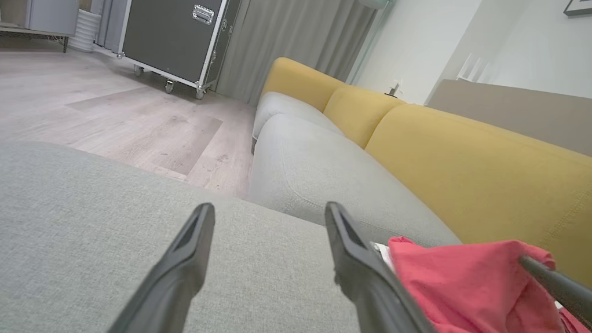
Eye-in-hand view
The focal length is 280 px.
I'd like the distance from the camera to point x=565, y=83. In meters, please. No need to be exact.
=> That's 1.39 meters.
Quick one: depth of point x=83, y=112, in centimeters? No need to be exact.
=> It's 133 centimeters away.
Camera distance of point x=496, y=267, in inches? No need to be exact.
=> 12 inches.
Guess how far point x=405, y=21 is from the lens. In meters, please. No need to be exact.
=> Estimated at 2.61 meters.
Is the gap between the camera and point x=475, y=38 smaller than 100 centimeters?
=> nope
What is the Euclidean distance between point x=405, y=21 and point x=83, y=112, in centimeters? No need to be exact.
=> approx 257 centimeters
